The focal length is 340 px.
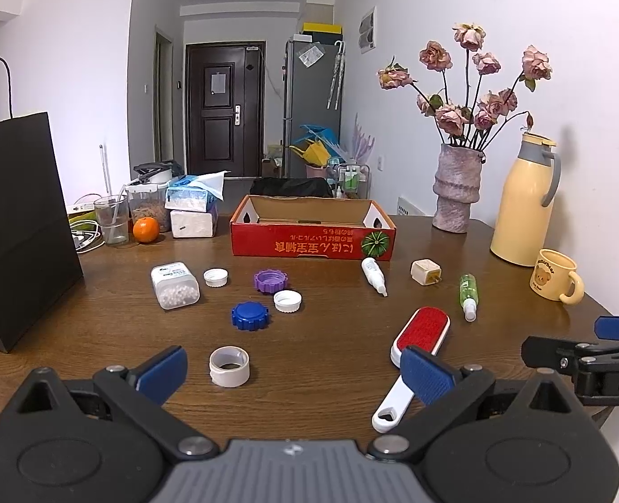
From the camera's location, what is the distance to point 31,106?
84.08 inches

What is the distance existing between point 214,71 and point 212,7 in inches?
40.37

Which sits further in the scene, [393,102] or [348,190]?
[348,190]

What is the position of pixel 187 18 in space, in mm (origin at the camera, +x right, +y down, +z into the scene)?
(-1712, -3417, 3752)

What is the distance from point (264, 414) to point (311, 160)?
2.827 metres

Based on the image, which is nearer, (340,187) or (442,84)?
(442,84)

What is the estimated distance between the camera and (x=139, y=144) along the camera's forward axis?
2.852 meters

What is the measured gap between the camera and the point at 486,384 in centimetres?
8.2

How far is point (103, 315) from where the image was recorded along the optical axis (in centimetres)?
44.7

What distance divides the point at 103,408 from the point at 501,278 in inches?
28.93

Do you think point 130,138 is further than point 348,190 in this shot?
Yes

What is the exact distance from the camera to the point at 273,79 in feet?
14.714

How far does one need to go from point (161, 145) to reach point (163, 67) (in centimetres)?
107.4

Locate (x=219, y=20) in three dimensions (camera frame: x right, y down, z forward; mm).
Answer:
(-1268, -3404, 3918)

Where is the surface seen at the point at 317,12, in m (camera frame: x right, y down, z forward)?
(0.127, -2.852, 3.246)

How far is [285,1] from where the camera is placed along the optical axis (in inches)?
144.28

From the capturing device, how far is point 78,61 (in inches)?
82.80

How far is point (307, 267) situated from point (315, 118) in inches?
114.23

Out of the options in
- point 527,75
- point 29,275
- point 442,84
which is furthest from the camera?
point 442,84

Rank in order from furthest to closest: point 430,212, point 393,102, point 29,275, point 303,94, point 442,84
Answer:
1. point 303,94
2. point 393,102
3. point 430,212
4. point 442,84
5. point 29,275

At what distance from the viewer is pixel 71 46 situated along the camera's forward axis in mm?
2018

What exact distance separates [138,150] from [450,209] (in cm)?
296.9

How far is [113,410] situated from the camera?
0.069 metres
